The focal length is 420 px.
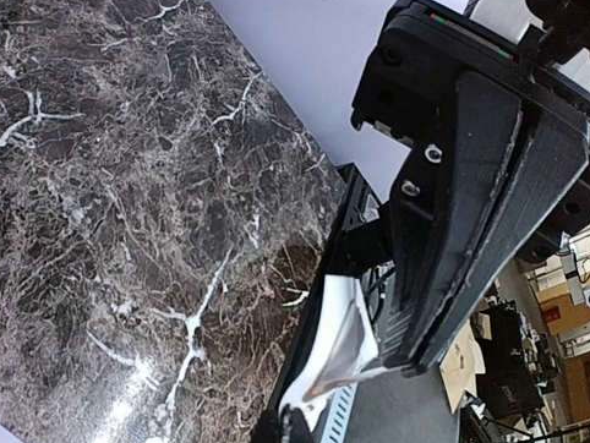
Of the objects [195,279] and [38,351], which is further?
[195,279]

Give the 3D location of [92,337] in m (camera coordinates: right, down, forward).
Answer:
(-0.143, 0.084, 0.268)

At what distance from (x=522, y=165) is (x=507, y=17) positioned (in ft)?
0.171

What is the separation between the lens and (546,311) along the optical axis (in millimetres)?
5023

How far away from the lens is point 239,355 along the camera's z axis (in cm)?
37.6

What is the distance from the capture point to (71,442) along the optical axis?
22.3 cm

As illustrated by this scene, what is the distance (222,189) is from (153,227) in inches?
4.38

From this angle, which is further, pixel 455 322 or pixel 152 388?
pixel 152 388

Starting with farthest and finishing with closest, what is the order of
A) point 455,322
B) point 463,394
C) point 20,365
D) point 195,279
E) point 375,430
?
point 463,394, point 375,430, point 195,279, point 20,365, point 455,322

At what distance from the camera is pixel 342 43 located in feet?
2.066

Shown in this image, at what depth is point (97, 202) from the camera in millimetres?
312

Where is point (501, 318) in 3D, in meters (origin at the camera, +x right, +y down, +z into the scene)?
(1.848, 0.879, 3.398)

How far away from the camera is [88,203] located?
0.305 meters

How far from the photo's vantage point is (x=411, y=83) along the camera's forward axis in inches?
4.88

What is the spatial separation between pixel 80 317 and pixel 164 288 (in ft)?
0.277

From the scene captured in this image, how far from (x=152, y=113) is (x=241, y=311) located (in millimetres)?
218

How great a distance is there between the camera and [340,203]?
0.665 meters

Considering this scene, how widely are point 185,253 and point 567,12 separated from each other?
1.138 feet

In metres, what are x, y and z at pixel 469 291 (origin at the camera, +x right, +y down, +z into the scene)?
(0.042, 0.017, 0.095)

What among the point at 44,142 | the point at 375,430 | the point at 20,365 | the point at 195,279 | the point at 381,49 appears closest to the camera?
the point at 381,49

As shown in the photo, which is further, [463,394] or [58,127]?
[463,394]

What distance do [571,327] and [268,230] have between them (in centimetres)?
589.9

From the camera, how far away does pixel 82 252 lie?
0.939 feet
